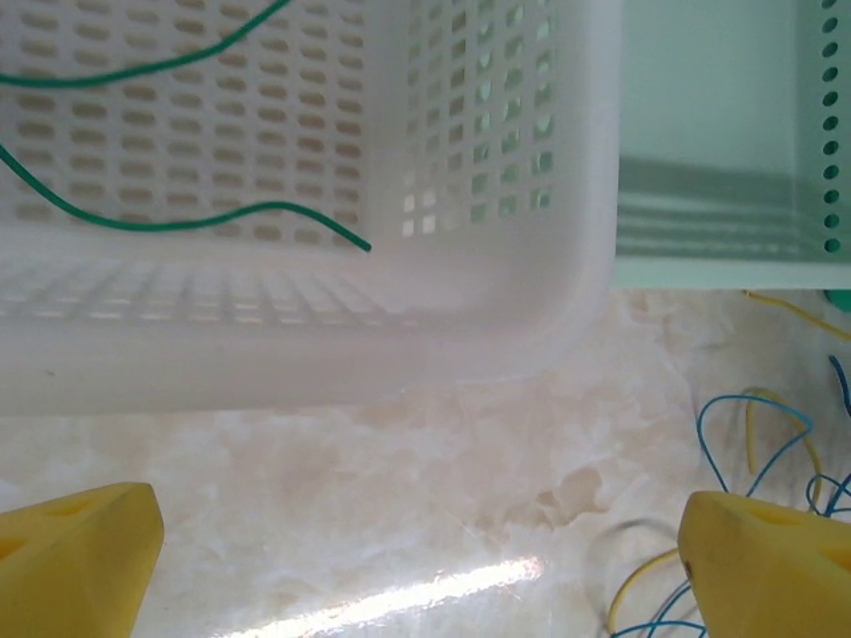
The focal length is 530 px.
<question>Tell me the sideways offset of the white perforated plastic basket near (447, 126) relative to the end effector. I need it in cm. A rough figure will do.</question>
<answer>Close to 1 centimetre right.</answer>
<question>how much further does the gripper need to advance to be level with the white perforated plastic basket near (447, 126)
I need it in cm. A rough figure will do.</question>
<answer>14 centimetres or so.</answer>
<question>To point directly at the white perforated plastic basket near (447, 126), which way does the arm need to shift in the wrist camera view, upward or downward?</question>
<answer>Go up.</answer>
